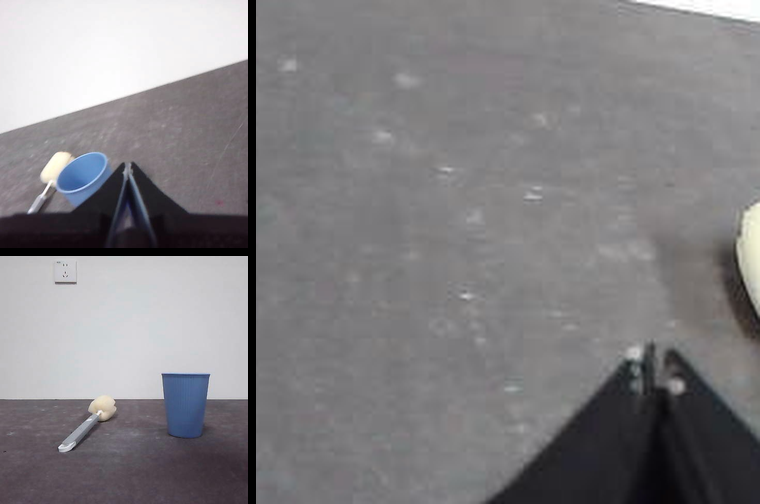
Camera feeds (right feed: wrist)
which farther the surface at (x=512, y=438) or the surface at (x=359, y=104) = The surface at (x=359, y=104).
camera depth of the surface at (x=375, y=256) = 49.4 cm.
depth excess of the surface at (x=624, y=190) over the surface at (x=536, y=386) = 14.8 cm.
the surface at (x=666, y=143) depth from viewpoint = 65.0 cm.
camera depth of the surface at (x=754, y=76) = 76.7 cm.
line length the surface at (x=666, y=143) to the surface at (x=754, y=76) = 15.6 cm.
